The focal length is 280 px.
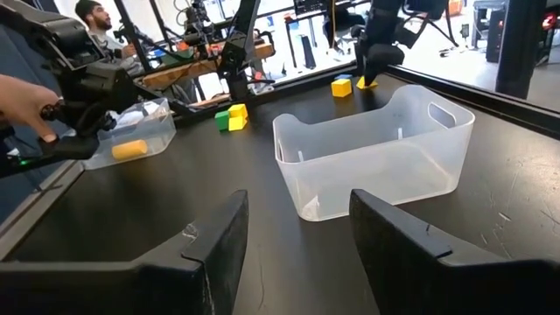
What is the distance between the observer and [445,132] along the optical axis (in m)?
0.269

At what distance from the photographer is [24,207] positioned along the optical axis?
51.2 cm

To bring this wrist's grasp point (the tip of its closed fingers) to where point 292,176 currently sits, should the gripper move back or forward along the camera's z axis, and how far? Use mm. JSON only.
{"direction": "forward", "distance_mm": 178}

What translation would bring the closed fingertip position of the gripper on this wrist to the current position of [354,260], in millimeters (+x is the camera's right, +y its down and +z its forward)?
(61, 80, 158)

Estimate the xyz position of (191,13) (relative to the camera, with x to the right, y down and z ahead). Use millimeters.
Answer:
(-552, -898, 1775)

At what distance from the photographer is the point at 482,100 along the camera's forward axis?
46.1 centimetres

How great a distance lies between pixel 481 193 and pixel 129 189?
1.679ft

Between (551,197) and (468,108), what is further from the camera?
(468,108)

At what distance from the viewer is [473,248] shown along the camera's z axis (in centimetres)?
6.3

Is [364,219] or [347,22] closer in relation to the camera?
[364,219]

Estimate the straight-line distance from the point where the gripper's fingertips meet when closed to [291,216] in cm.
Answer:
23.7

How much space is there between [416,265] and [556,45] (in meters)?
3.892

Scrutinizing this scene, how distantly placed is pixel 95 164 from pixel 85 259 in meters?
0.311

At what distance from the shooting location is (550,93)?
203.0 centimetres

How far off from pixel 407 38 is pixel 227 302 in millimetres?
647

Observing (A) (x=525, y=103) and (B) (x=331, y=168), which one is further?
(A) (x=525, y=103)

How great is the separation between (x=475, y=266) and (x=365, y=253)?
0.137ft

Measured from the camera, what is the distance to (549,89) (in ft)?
6.856

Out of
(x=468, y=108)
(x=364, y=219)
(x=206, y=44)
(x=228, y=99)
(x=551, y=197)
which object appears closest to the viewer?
(x=364, y=219)

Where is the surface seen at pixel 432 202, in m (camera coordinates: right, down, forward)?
(0.168, 0.051, 0.307)

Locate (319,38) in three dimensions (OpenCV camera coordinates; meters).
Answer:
(0.493, -1.406, 3.393)

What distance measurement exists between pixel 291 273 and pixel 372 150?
14.2cm

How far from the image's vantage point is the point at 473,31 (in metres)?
3.238

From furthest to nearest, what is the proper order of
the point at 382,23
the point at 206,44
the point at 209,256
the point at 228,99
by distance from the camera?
the point at 206,44
the point at 228,99
the point at 382,23
the point at 209,256

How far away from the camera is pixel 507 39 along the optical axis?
132.5 cm

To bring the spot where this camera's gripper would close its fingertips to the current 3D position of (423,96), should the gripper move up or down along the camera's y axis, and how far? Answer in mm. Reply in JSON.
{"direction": "up", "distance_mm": 95}

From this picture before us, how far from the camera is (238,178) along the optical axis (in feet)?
1.441
